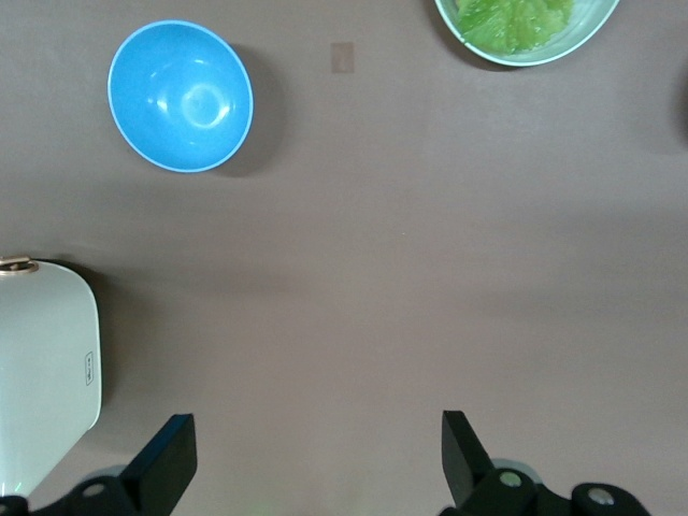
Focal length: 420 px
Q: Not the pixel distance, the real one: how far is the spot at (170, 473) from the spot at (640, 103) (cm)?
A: They're about 55.4 cm apart.
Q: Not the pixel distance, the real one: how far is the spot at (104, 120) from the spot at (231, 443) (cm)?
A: They're about 43.5 cm apart.
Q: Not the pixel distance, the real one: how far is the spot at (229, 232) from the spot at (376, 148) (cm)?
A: They're about 19.5 cm apart.
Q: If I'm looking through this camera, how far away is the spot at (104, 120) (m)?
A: Around 0.448 m.
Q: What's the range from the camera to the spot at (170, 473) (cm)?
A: 12.8 cm from the camera.
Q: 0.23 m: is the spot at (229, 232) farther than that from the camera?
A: Yes.
